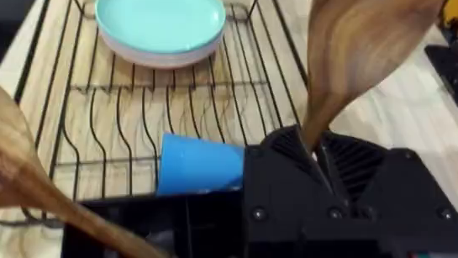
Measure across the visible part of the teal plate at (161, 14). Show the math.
True size ~ 17.5 cm
Edge pixels: (96, 14), (225, 14)
Size in pixels = 225 - 96 = 129 px
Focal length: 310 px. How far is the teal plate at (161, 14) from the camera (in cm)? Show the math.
Distance from the camera = focal length * true size / size in pixels = 310 * 17.5 / 129 = 42.1 cm
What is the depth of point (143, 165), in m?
0.357
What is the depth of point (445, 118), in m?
0.489
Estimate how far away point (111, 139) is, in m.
0.370
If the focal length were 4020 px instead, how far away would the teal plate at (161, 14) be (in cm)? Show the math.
Distance from the camera = focal length * true size / size in pixels = 4020 * 17.5 / 129 = 545.3 cm
